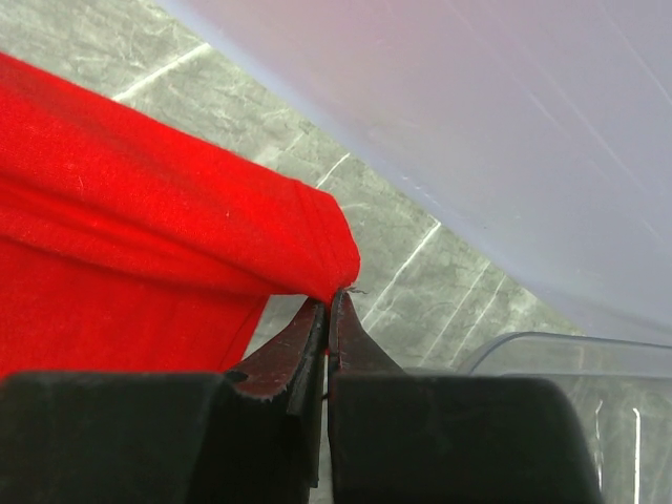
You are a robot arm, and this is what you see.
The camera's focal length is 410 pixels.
distance camera pixel (611, 294)
Measure in meters. -> 0.253 m.
Work out how far pixel (213, 71) is from the camera's viewpoint. Measure in meters. -> 0.181 m.
How far back from the lens is pixel (88, 259) in meters? -> 0.140 m.
For my depth test, please say which of pixel (505, 269) and pixel (546, 155) is the farther object. -> Pixel (505, 269).
Estimate the real-world distance between pixel (340, 58) and pixel (335, 332). Measure in meters. -> 0.120 m.
Need depth of pixel (340, 58) from the camera. Measure in meters. -> 0.170 m.
